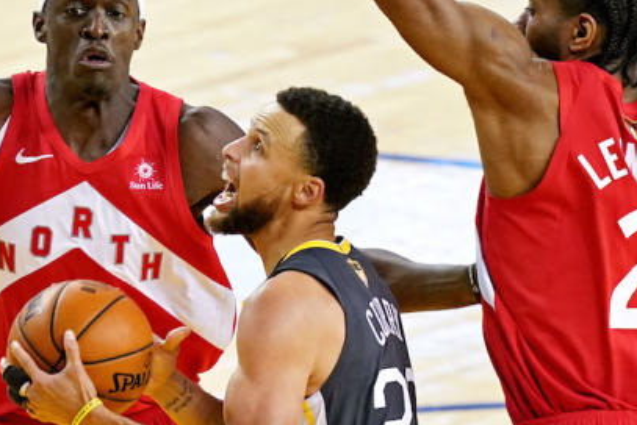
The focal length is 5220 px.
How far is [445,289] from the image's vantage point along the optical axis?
13.8 m

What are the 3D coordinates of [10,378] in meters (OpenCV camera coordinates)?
(-0.69, 0.37, 11.65)

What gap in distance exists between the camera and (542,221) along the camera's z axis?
12.1 metres

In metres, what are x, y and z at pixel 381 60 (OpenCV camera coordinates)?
(0.32, -0.79, 26.97)

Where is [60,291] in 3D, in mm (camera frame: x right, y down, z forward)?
(-594, 182, 12018)

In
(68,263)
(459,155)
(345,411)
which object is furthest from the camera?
(459,155)

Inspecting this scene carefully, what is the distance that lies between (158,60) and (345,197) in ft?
48.6

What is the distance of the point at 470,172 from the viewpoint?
954 inches

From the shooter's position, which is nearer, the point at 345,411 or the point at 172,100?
the point at 345,411

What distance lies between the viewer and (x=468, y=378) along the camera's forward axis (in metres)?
20.5

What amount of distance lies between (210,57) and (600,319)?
15059 mm

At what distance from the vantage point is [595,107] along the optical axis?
12.1m

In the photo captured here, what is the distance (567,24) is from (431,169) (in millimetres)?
11790

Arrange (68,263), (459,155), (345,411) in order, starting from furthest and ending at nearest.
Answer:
1. (459,155)
2. (68,263)
3. (345,411)

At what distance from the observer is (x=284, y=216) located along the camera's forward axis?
12.1 meters

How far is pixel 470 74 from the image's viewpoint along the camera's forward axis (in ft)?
38.5

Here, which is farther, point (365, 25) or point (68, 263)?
point (365, 25)

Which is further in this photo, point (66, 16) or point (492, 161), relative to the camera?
point (66, 16)

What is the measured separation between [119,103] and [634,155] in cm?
251

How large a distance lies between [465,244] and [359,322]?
1092 centimetres

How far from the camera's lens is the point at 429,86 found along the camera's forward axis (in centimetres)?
2629

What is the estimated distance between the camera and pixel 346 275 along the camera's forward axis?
11.8 meters

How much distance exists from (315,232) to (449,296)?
5.69ft
